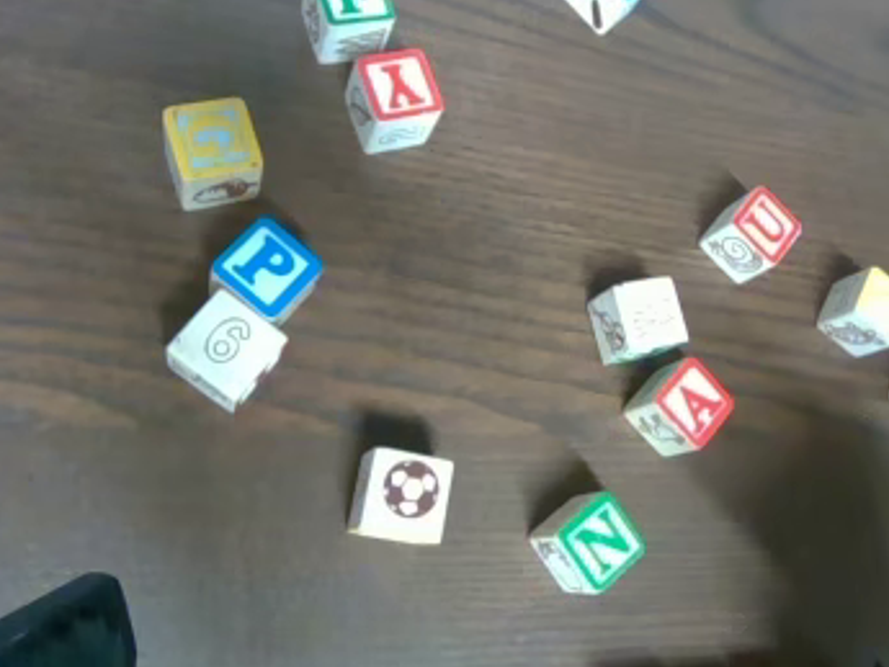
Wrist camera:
Is the breadth of the yellow block seen at (210, 137) smaller than 2 in?
yes
To pick up the pale block seen at (405, 480), how wide is it across?
Around 1.3 in, I'd say.
Please report the distance between the lens and the pale block seen at (405, 480).
12.0 in, roughly.
How far is the yellow block seen at (210, 137) from where the picture was taken?
The depth is 12.3 in.
